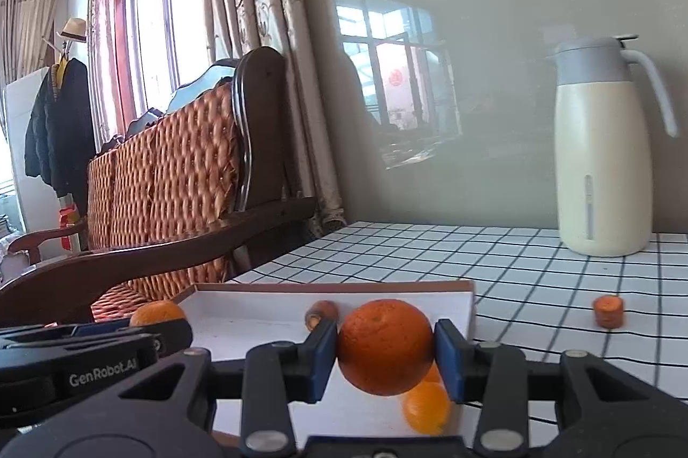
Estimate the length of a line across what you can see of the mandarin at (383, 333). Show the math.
Actual span ≈ 3.2 cm
Edges: (382, 299), (387, 396)
Span in the image = √((387 − 382)² + (396 − 299)²) = 97 px
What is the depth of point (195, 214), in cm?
82.1
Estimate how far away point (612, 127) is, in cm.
40.2
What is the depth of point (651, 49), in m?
0.437
